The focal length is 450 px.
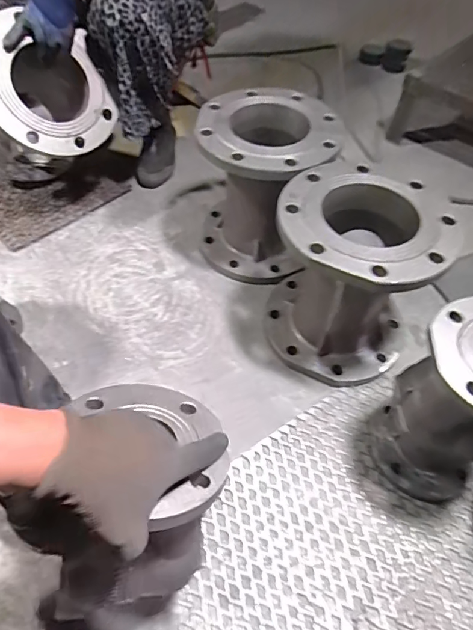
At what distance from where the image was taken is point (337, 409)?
820 mm

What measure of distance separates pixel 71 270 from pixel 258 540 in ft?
2.263

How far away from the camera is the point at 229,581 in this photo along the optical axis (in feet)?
2.139

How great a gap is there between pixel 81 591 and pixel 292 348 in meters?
0.530

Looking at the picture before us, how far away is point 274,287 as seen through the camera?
96.4 cm

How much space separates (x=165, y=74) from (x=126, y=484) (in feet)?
2.954

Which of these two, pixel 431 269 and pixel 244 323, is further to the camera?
pixel 244 323

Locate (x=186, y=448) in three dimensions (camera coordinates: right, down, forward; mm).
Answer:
(-47, 126, 424)

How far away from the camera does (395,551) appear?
67.7 centimetres

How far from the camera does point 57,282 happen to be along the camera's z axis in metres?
1.008

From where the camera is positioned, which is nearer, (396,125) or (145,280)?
(145,280)

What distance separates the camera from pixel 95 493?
0.335 metres

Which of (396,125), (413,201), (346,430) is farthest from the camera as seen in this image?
(396,125)

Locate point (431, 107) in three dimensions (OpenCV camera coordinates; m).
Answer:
(0.504, -0.538, 1.162)

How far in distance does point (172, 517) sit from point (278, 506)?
0.368 meters

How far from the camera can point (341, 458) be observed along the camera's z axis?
75.8 cm

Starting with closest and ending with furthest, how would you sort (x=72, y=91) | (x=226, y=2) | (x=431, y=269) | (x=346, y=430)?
1. (x=431, y=269)
2. (x=346, y=430)
3. (x=72, y=91)
4. (x=226, y=2)

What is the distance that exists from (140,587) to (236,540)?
235 mm

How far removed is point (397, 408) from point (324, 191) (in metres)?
0.357

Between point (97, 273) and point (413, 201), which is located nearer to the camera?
point (413, 201)

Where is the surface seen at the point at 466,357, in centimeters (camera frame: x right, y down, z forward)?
(27.3, 5.0, 53.4)

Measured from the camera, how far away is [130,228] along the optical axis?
1.101 m

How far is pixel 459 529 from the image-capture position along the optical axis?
69.5cm
